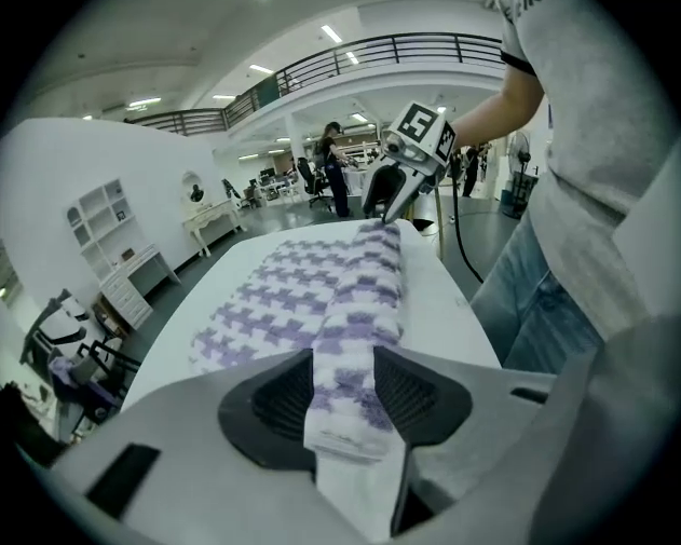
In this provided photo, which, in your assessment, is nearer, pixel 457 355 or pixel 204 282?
pixel 457 355

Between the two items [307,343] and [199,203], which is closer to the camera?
[307,343]

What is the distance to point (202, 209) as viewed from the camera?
12.100 ft

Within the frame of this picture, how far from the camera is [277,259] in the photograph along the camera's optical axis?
1.250 feet

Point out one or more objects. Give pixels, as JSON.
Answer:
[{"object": "towel", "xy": [356, 297]}]

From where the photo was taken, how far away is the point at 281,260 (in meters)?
0.376

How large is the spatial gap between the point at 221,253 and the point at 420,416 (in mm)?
4392

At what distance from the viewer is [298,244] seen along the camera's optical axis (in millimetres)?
424

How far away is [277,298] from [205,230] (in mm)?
4978

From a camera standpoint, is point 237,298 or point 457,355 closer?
point 457,355

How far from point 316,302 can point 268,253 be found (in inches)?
9.81

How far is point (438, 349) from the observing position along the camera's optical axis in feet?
0.540

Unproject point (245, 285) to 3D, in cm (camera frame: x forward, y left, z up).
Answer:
(32.1, 20.1, -2.8)

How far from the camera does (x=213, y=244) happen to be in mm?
3888

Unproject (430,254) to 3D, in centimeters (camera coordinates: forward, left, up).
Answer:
(31.0, -18.3, 3.7)

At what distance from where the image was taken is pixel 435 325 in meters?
0.188

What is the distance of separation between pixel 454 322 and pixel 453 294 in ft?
0.174

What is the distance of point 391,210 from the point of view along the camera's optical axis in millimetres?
246
